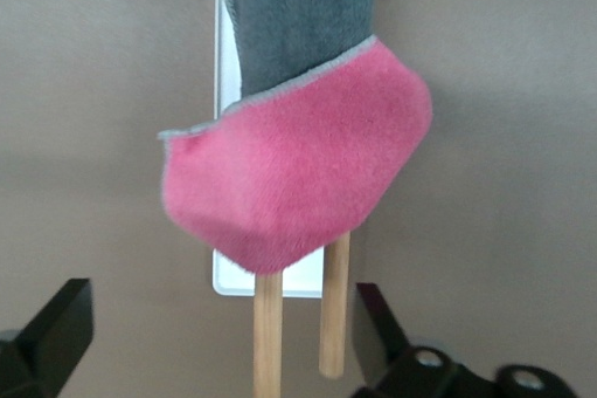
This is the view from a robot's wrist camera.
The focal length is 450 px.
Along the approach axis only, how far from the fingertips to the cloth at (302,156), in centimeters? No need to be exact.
6 cm along the approach axis.

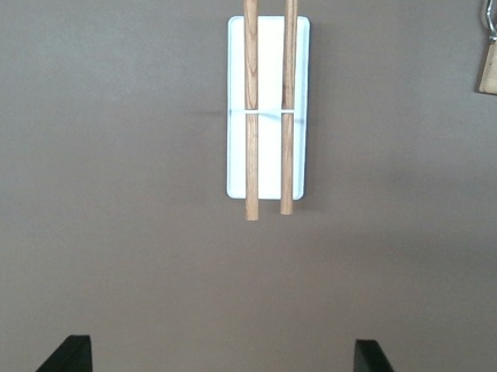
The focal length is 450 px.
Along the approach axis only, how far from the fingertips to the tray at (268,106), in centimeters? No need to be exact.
39 cm along the approach axis.

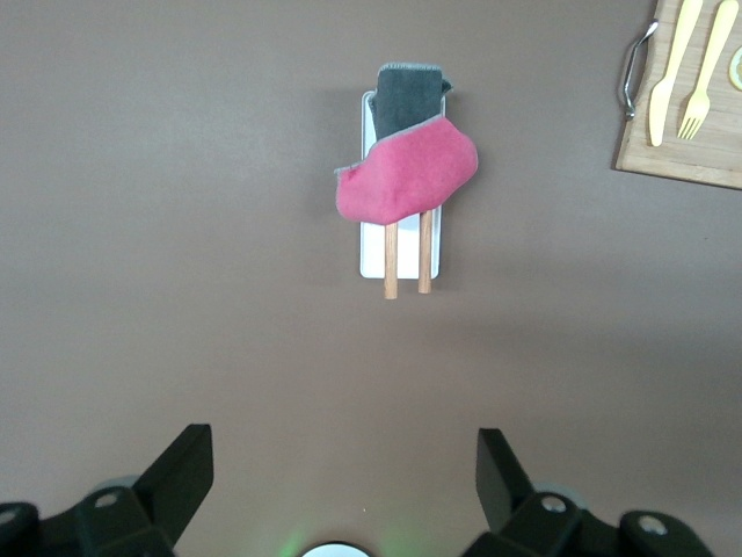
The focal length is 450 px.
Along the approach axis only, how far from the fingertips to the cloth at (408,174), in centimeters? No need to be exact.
32 cm along the approach axis.

